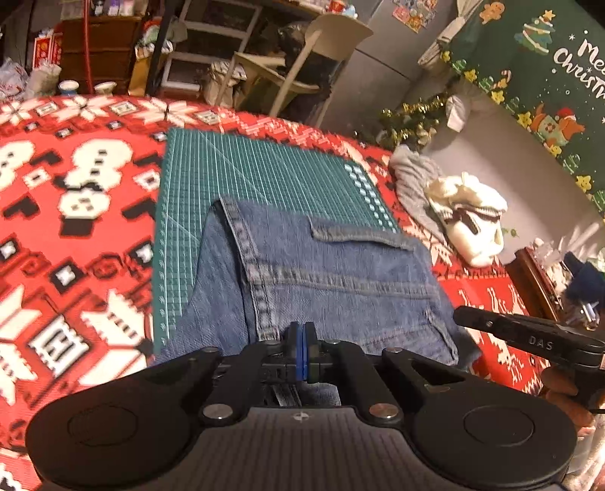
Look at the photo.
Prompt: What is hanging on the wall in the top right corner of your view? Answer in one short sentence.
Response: It is a Christmas banner with festive pictures on it.

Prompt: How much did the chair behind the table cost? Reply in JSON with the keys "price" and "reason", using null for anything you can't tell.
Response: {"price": null, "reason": "The photo doesn't show what the chair cost."}

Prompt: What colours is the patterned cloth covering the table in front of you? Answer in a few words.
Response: Mostly red, with white and black

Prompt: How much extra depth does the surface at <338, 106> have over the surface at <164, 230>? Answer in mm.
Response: The surface at <338, 106> is 1272mm farther back.

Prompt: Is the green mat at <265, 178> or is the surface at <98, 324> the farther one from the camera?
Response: I'd go with the green mat at <265, 178>.

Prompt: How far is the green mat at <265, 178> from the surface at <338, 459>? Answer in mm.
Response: Best guess: 301mm.

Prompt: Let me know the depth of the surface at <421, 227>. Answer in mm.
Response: It's about 405mm away.

